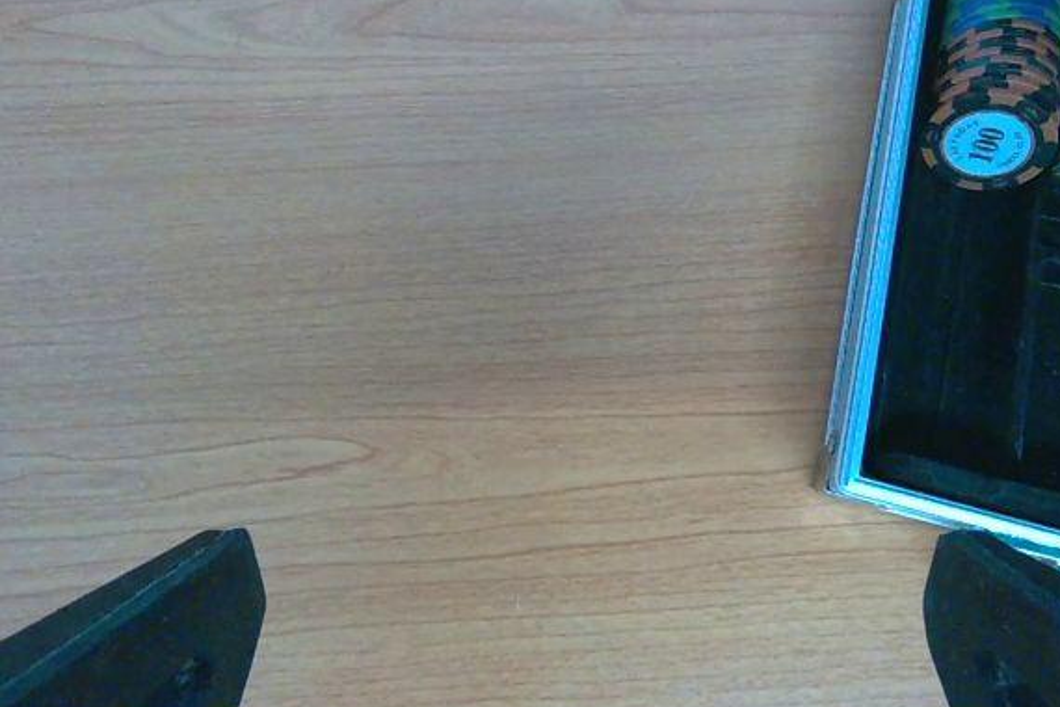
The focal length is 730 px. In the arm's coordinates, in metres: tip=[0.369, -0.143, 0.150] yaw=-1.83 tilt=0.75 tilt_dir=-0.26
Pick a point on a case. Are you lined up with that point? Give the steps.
Case: at (1010, 402)
Spot straight below the gripper: (596, 564)
Offset right in the image ≈ 0.129 m
Offset up in the image ≈ 0.047 m
Image right, in the arm's axes = (cos(yaw), sin(yaw)) = (cos(-1.83), sin(-1.83)) = (-0.256, -0.967)
Image up, in the arm's axes = (-sin(yaw), cos(yaw)) = (0.967, -0.256)
Move = offset right × image right + offset up × image up = 0.129 × (-0.256, -0.967) + 0.047 × (0.967, -0.256) = (0.012, -0.137) m
Goal = tip + move = (0.369, -0.143) + (0.012, -0.137) = (0.381, -0.280) m
Distance to move = √(0.012² + (-0.137)²) = 0.138 m
Lined up (within 0.02 m)? 0.138 ≥ 0.02, so no
